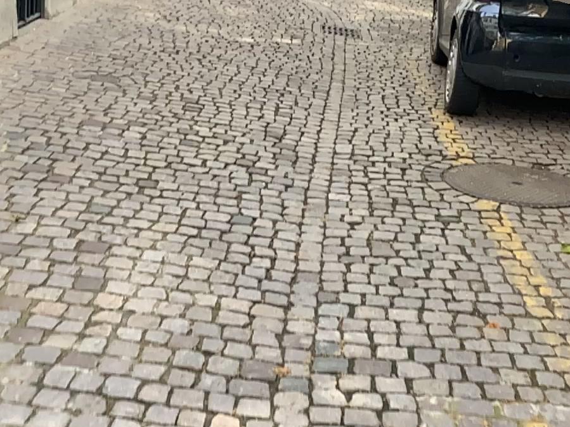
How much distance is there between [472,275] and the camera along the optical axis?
3790 millimetres

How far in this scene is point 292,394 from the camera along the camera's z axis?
9.34 ft

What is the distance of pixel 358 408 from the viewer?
280 cm

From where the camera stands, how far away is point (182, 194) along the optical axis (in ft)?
14.3

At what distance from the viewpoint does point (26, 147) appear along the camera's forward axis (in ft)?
15.5

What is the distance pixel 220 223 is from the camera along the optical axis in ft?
13.4

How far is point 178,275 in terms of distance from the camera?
3542 mm
